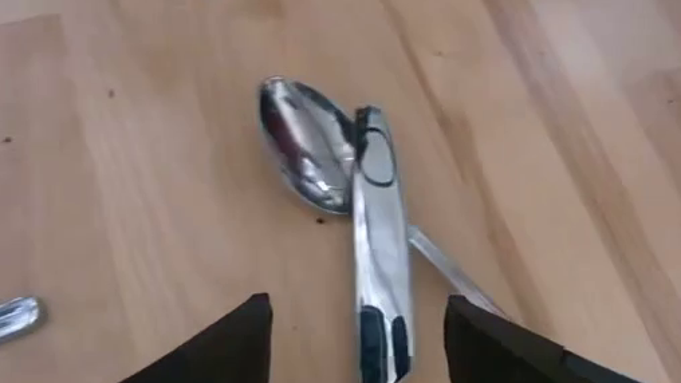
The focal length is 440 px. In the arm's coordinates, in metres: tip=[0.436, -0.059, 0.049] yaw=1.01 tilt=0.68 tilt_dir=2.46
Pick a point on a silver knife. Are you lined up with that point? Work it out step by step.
Silver knife: pixel (382, 267)
Spot straight below the gripper: (339, 335)
Offset right in the picture: about 0.015 m
Offset up in the picture: about 0.023 m
Picture right, in the arm's axes = (cos(yaw), sin(yaw)) = (cos(1.01), sin(1.01)) = (0.532, 0.847)
Picture up, in the arm's axes = (-sin(yaw), cos(yaw)) = (-0.847, 0.532)
Move = offset right * picture right + offset up * picture up = 0.015 * (0.532, 0.847) + 0.023 * (-0.847, 0.532) = (-0.012, 0.025) m
Target = tip + move = (0.436, -0.059) + (-0.012, 0.025) = (0.424, -0.034) m
Distance to move = sqrt((-0.012)^2 + 0.025^2) = 0.028 m
Lined up (within 0.02 m)? 0.028 >= 0.02, so no
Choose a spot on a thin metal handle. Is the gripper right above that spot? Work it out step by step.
Thin metal handle: pixel (2, 322)
Spot straight below the gripper: (339, 335)
Offset right in the picture: about -0.116 m
Offset up in the picture: about 0.003 m
Picture right, in the arm's axes = (cos(yaw), sin(yaw)) = (cos(1.01), sin(1.01)) = (0.532, 0.847)
Picture up, in the arm's axes = (-sin(yaw), cos(yaw)) = (-0.847, 0.532)
Move = offset right * picture right + offset up * picture up = -0.116 * (0.532, 0.847) + 0.003 * (-0.847, 0.532) = (-0.064, -0.097) m
Target = tip + move = (0.436, -0.059) + (-0.064, -0.097) = (0.372, -0.156) m
Distance to move = sqrt((-0.064)^2 + (-0.097)^2) = 0.116 m
Lined up (within 0.02 m)? 0.116 >= 0.02, so no
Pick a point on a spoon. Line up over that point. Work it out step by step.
Spoon: pixel (308, 127)
Spot straight below the gripper: (339, 335)
Offset right in the picture: about -0.013 m
Offset up in the picture: about 0.073 m
Picture right, in the arm's axes = (cos(yaw), sin(yaw)) = (cos(1.01), sin(1.01)) = (0.532, 0.847)
Picture up, in the arm's axes = (-sin(yaw), cos(yaw)) = (-0.847, 0.532)
Move = offset right * picture right + offset up * picture up = -0.013 * (0.532, 0.847) + 0.073 * (-0.847, 0.532) = (-0.069, 0.028) m
Target = tip + move = (0.436, -0.059) + (-0.069, 0.028) = (0.367, -0.031) m
Distance to move = sqrt((-0.069)^2 + 0.028^2) = 0.074 m
Lined up before moving (within 0.02 m)? 0.074 >= 0.02, so no
